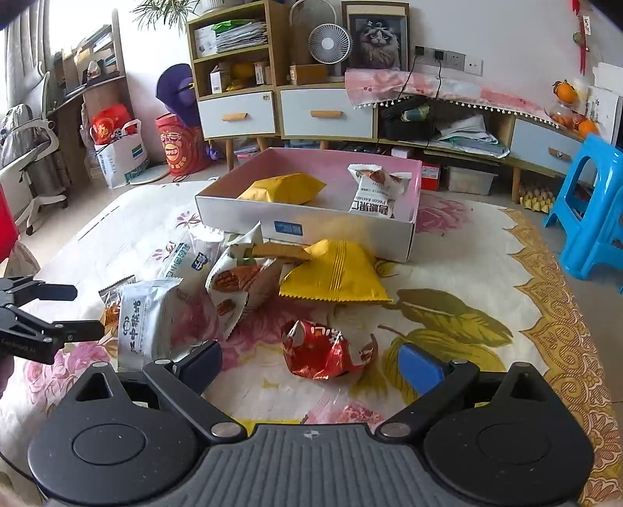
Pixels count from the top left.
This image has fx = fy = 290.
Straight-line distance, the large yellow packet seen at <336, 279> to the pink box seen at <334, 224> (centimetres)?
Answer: 9.3
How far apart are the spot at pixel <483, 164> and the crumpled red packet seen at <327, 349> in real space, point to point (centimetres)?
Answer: 115.9
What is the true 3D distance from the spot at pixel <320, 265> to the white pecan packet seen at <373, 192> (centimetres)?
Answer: 13.3
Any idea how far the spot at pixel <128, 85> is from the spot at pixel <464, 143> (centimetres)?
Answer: 196.7
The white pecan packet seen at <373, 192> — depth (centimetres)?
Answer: 29.1
